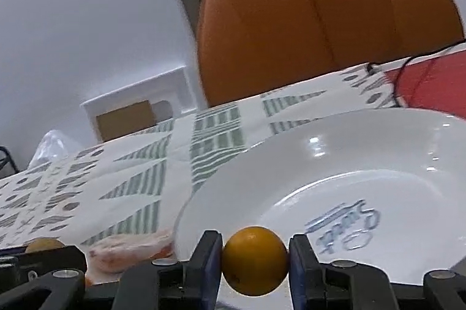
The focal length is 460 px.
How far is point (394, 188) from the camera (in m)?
0.303
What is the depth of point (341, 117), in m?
0.359
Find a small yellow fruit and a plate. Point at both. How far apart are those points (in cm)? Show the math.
Small yellow fruit: at (253, 255), depth ≈ 12.0 cm
Plate: at (403, 192), depth ≈ 29.5 cm
Difference in the image plane ≈ 9.9 cm
Depth difference = 29.5 - 12.0 = 17.5 cm
Total distance = sqrt(difference in the image plane^2 + depth difference^2) = sqrt(9.9^2 + 17.5^2) = 20.1 cm
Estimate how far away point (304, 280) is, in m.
0.098
